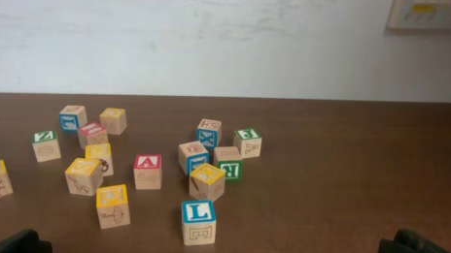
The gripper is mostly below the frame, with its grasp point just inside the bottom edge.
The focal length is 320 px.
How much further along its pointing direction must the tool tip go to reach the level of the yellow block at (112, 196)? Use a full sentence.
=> Projected onto the approach axis, the distance from the fingertips to the yellow block at (112, 196) comes to 194 millimetres.
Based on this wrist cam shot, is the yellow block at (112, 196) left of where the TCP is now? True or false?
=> True.
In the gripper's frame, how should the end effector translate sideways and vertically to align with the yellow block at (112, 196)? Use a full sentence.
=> Aligning the claw with the yellow block at (112, 196) in the end effector's frame takes 87 millimetres left and 121 millimetres down.
